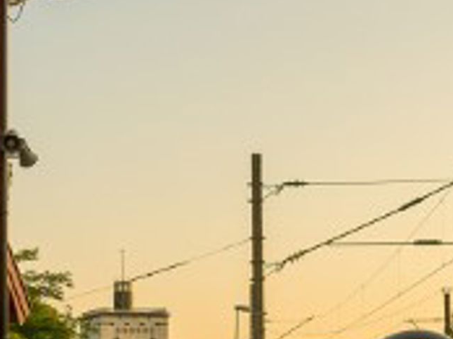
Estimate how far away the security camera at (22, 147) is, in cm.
1303.1
